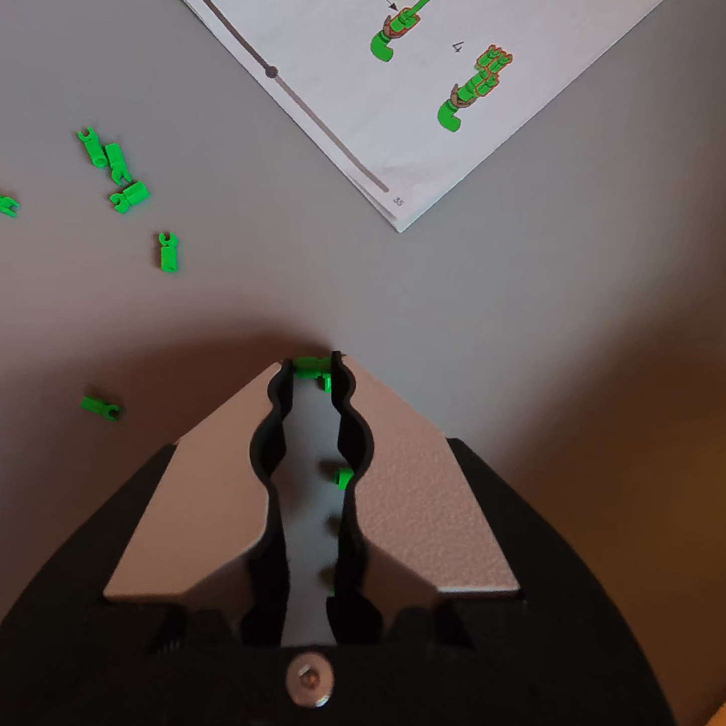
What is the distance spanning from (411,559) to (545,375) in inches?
4.60

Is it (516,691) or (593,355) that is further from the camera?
(593,355)

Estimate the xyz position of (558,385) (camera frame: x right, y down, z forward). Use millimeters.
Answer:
(72, 10, 164)

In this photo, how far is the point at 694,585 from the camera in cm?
15.8

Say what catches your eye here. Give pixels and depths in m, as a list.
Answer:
- instruction booklet (435, 19): 0.178 m
- grey table (514, 333): 0.165 m

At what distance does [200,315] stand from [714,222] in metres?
0.201

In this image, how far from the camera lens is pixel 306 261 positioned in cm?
16.1

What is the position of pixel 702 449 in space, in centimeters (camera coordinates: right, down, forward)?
(12.5, 3.4, 16.5)

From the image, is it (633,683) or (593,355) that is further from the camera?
(593,355)

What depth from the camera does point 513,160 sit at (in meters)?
0.174

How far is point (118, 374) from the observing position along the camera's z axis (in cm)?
14.8

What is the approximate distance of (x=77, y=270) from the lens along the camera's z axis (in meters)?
0.151

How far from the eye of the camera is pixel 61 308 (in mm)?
148

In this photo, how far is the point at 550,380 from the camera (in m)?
0.164

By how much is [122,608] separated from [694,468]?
0.193 metres

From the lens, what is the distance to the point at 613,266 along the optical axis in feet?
0.564

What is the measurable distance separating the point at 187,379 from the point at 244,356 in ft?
0.078
